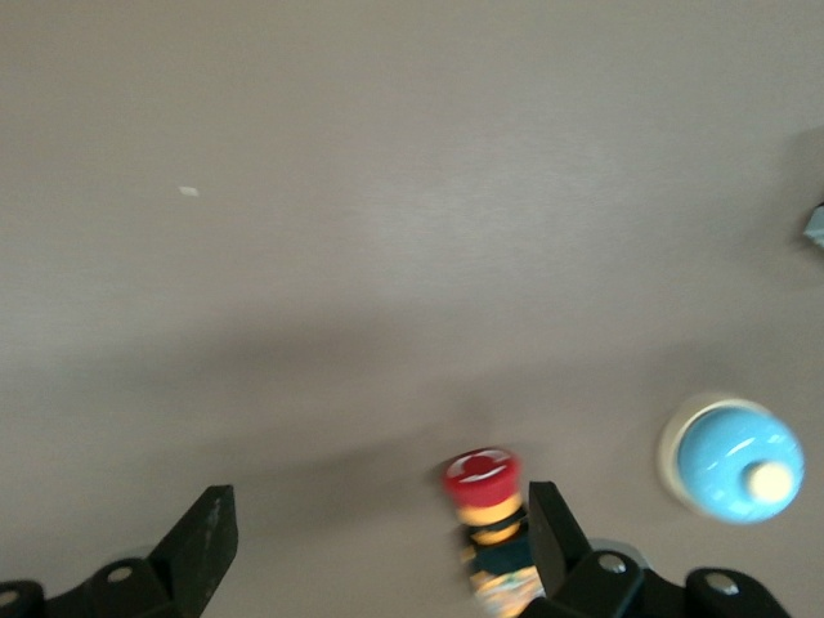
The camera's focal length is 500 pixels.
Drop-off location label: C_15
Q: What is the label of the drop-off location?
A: C_15
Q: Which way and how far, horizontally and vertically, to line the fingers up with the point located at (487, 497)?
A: Right by 1.8 in and down by 1.5 in.
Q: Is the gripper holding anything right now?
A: It doesn't appear to be holding anything, as its jaws are open and apart.
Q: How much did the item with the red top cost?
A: Can't tell from the photo
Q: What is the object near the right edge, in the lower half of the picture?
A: A round blue lid or dome with a cream knob
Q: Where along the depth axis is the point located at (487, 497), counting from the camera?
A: 9.4 in.
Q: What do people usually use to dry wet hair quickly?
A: A hair dryer
